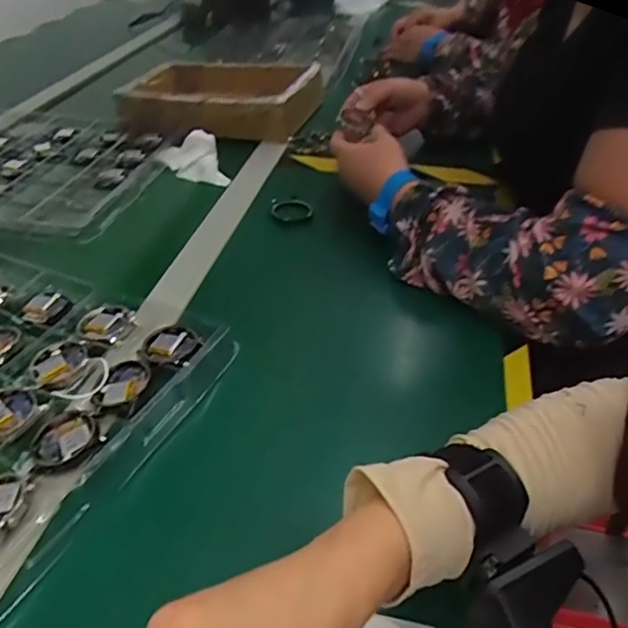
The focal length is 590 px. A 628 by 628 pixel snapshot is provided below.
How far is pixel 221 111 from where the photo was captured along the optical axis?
816 mm

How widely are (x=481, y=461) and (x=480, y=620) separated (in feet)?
0.229

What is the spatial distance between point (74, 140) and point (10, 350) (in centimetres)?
46.3

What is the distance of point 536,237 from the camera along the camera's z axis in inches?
18.70

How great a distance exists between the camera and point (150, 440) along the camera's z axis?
39.9cm

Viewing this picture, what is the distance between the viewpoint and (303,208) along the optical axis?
666 mm

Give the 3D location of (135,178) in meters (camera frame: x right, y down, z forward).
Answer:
(-0.222, -0.169, 0.731)

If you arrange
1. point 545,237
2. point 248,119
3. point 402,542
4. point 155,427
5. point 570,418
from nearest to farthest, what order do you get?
point 402,542 < point 570,418 < point 155,427 < point 545,237 < point 248,119

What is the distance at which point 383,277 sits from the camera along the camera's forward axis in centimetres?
58.3

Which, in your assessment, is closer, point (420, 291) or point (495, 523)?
point (495, 523)

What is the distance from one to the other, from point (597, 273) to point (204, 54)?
1235 mm

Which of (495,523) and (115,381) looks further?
(115,381)

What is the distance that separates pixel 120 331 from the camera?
1.652 ft

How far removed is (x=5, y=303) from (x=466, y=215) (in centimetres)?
43.0

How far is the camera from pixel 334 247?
648 millimetres

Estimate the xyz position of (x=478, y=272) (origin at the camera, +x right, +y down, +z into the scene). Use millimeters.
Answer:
(142, -36, 507)

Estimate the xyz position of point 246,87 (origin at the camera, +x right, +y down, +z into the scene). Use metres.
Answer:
(-0.109, -0.366, 0.952)

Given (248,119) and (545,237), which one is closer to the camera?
(545,237)

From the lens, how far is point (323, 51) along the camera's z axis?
1.227 metres

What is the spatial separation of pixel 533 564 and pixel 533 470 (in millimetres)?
44

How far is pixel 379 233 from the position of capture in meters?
0.609

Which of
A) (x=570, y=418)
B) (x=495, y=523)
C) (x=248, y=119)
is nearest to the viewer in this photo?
(x=495, y=523)

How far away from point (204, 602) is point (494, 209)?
43.0 centimetres
